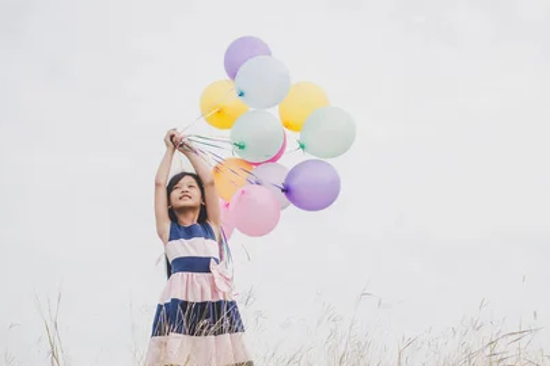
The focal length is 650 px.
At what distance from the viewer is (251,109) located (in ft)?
13.9

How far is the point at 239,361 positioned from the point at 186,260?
0.62 meters

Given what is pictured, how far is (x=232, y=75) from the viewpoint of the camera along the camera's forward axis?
4446 mm

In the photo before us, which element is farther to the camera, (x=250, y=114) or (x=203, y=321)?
(x=250, y=114)

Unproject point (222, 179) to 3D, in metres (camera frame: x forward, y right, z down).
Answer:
(4.12, -0.33, -0.02)

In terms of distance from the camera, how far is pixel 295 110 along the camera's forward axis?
13.9 feet

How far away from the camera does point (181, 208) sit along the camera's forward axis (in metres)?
3.81

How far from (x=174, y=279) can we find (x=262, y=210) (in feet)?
2.14

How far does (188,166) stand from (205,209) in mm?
328

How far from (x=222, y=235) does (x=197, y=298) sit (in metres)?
0.49

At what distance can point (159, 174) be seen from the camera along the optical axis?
12.3 feet

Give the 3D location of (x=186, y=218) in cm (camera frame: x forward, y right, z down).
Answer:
(381, -51, 21)

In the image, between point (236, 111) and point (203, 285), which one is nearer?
point (203, 285)

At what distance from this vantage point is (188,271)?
358 cm

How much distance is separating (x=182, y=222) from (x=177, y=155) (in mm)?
420

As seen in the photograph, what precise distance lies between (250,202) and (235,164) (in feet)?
1.31

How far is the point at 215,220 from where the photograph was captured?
12.5 feet

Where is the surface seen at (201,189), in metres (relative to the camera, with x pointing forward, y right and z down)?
(3.88, -0.43, 0.04)

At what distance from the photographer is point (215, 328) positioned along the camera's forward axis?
11.1 ft

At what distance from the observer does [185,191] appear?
3829 millimetres

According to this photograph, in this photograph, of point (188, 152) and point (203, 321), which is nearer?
point (203, 321)
